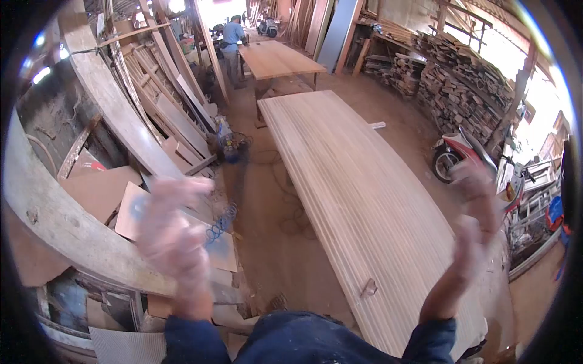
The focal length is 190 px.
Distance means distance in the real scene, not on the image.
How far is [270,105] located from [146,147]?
994 millimetres

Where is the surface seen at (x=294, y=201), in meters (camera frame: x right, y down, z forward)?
(0.023, 0.176, 1.742)

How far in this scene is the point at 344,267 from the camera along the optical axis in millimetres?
709

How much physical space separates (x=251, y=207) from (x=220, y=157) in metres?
0.803

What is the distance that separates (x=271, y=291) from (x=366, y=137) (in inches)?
52.32

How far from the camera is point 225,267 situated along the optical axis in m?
1.274

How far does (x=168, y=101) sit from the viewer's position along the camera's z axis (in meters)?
1.503

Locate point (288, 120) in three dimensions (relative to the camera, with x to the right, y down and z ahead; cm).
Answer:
(-2.1, -43.8, 127.0)

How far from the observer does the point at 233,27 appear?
2.343 metres

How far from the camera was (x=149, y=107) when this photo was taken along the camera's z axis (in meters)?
1.151

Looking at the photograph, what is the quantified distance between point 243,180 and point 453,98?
3.019m

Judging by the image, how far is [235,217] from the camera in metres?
1.537

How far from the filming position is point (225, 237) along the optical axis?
1.430 m

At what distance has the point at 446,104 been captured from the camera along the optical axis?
1843 millimetres

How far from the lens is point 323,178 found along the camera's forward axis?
0.977 m

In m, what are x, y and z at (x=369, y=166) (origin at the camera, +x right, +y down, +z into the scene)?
(0.451, -0.094, 1.019)
